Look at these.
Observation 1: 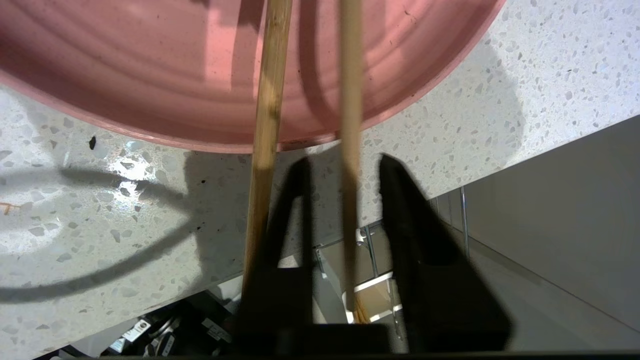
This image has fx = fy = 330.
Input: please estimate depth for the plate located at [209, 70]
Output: approx. 11.4 cm
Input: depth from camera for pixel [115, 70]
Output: approx. 10.4 cm
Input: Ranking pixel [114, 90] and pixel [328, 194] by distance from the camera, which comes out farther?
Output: pixel [328, 194]
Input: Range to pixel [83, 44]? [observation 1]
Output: approx. 10.0 cm
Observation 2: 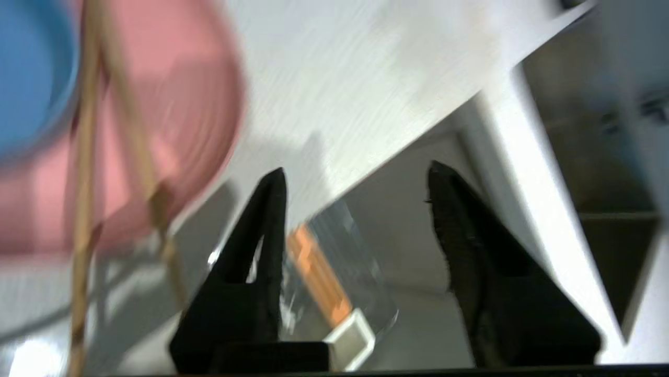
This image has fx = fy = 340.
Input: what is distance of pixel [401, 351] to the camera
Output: approx. 61.3 cm
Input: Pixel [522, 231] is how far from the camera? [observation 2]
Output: approx. 43.8 cm
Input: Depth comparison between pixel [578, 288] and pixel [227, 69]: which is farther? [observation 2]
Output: pixel [578, 288]
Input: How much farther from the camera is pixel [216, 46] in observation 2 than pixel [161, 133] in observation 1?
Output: 11.4 cm
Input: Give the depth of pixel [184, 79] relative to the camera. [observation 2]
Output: approx. 21.0 cm
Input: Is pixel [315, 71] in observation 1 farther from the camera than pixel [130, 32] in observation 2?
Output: nope
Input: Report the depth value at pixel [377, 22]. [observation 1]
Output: approx. 12.3 cm
